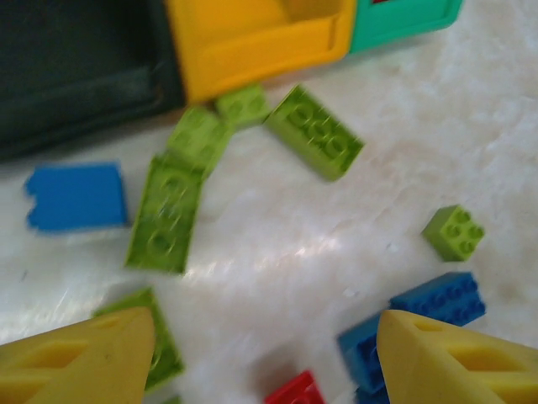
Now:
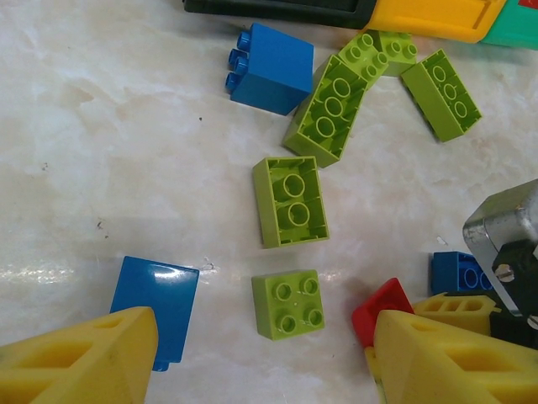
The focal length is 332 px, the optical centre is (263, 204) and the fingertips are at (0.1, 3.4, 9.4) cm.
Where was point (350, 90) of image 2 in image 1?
[188, 182]
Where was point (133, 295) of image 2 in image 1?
out of view
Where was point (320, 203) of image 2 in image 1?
[170, 336]
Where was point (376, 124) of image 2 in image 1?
[244, 192]
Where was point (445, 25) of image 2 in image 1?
[291, 61]
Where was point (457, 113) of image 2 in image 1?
[334, 151]
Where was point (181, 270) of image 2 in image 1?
out of view
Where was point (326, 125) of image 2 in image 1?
[162, 239]
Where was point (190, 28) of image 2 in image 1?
out of view
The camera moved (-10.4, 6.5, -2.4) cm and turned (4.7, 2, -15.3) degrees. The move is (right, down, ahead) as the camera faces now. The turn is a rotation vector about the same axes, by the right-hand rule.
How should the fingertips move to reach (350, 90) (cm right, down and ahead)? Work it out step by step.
In image 1: (188, 182)
Lens distortion: small
Without the rotation = (188, 182) rotated by (-4.7, -2, 15.3) degrees = (181, 188)
Shift in x = 181 - 350 = -169 px
Pixels from centre = 181 - 263 = -82 px
Depth = (focal length * move right - pixels from centre * move ahead) / shift = (332 * (-10.4) - (-82) * (-2.4)) / (-169) = (-3452.8 - 196.8) / (-169) = -3649.6 / (-169) = 21.6 cm
Right of the camera = (x - centre x) * depth / focal length = (350 - 263) * 21.6 / 332 = 5.7 cm
Down from the camera = (y - centre y) * depth / focal length = (90 - 204) * 21.6 / 332 = -7.4 cm
From the fingertips = (right, down, depth) - fingertips = (5.7, -7.4, 21.6) - (0.1, 3.4, 9.4) = (5.6, -10.8, 12.2) cm
Between the fingers? no
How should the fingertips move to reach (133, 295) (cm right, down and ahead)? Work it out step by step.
In image 1: out of view, so can't triangulate
Depth: about 13.3 cm
Right of the camera = (x - centre x) * depth / focal length = (133 - 263) * 13.3 / 332 = -5.2 cm
Down from the camera = (y - centre y) * depth / focal length = (295 - 204) * 13.3 / 332 = 3.6 cm
From the fingertips = (right, down, depth) - fingertips = (-5.2, 3.6, 13.3) - (0.1, 3.4, 9.4) = (-5.3, 0.2, 3.9) cm
Between the fingers? no
